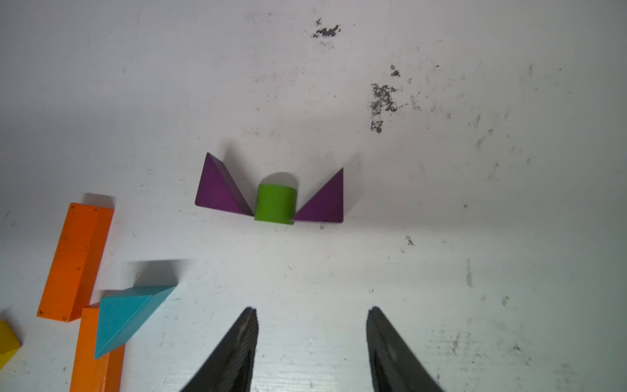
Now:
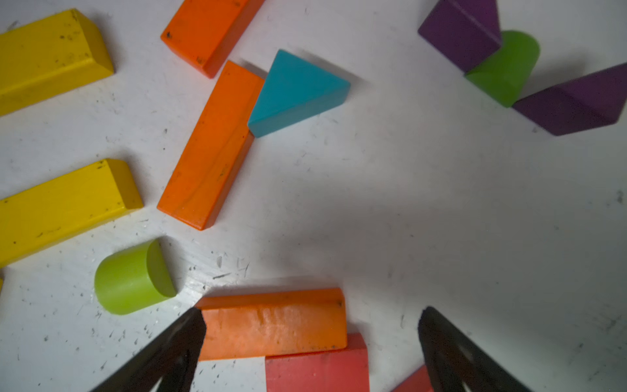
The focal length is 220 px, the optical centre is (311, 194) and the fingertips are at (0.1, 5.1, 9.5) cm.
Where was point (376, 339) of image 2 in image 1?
out of view
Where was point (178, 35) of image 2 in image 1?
[46, 310]
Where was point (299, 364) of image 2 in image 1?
out of view
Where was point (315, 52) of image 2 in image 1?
[148, 258]
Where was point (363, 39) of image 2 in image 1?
[177, 232]
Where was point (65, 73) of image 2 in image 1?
out of view
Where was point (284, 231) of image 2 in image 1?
out of view
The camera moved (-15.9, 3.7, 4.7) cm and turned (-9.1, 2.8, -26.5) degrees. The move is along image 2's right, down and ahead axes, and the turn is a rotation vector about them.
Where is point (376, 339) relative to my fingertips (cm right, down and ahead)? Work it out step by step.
In image 1: out of view, so can't triangulate
Depth by eye ≈ 14.5 cm
Right of the camera ≈ 4.3 cm
Down from the camera ≈ 8.9 cm
From the fingertips = (right, down, depth) - fingertips = (4.3, 8.9, 14.5) - (0.1, 5.1, 9.5) = (4.2, 3.8, 5.0) cm
Between the fingers? no
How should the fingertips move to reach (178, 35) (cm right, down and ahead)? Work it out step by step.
In image 1: (46, 310)
Lens distortion: small
Corrected for the turn = (46, 310) rotated by (9.1, -2.8, 26.5) degrees = (8, 142)
Shift in x = 8 - 178 = -170 px
Pixels from centre = 8 - 311 = -303 px
Depth = (focal length * move right - pixels from centre * move ahead) / shift = (220 * (-15.9) - (-303) * 4.7) / (-170) = (-3498 - (-1424.1)) / (-170) = -2073.9 / (-170) = 12.2 cm
Right of the camera ≈ -7.4 cm
Down from the camera ≈ -8.2 cm
From the fingertips = (right, down, depth) - fingertips = (-7.4, -8.2, 12.2) - (0.1, 5.1, 9.5) = (-7.5, -13.3, 2.7) cm
Between the fingers? no
